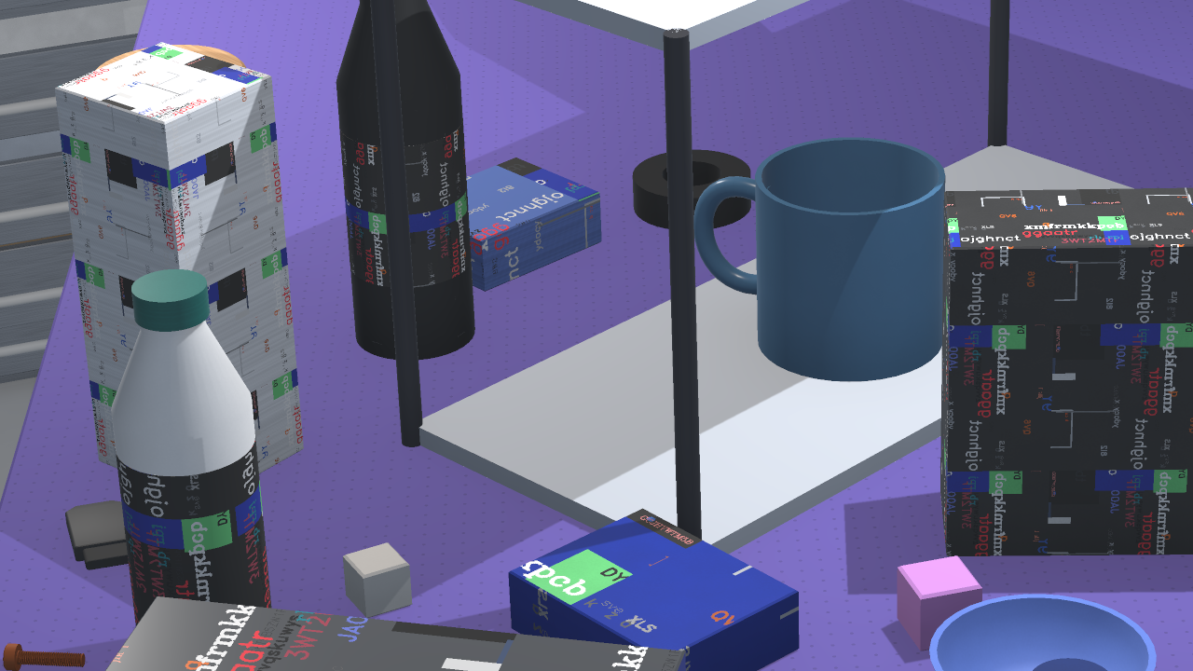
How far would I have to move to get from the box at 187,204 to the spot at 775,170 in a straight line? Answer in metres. 0.31
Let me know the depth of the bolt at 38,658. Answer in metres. 1.40
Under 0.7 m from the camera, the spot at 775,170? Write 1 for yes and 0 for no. 0
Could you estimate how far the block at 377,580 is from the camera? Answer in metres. 1.42
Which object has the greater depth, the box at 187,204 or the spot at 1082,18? spot at 1082,18
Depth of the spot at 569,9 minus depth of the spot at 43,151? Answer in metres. -2.15
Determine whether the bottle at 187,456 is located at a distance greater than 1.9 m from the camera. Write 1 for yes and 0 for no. 0
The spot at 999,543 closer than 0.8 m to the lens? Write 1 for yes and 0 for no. 0
